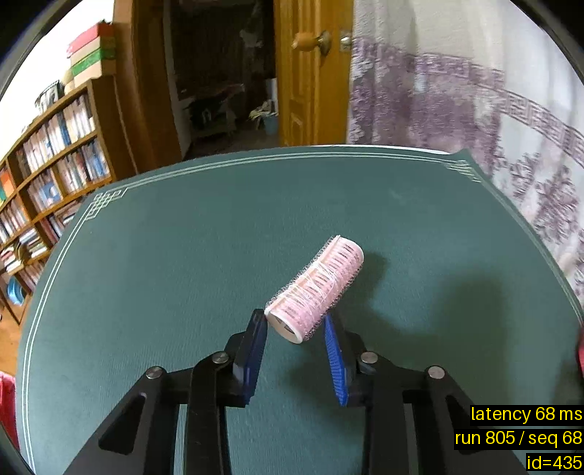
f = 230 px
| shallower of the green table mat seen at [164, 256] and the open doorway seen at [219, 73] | the green table mat |
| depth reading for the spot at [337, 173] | 276 millimetres |
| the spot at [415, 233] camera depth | 204 millimetres |
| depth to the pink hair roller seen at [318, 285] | 127 millimetres |
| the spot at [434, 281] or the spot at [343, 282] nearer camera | the spot at [343, 282] |
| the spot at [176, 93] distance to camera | 1922 millimetres |
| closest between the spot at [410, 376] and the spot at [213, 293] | the spot at [410, 376] |
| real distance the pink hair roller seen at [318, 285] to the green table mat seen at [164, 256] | 147 millimetres |
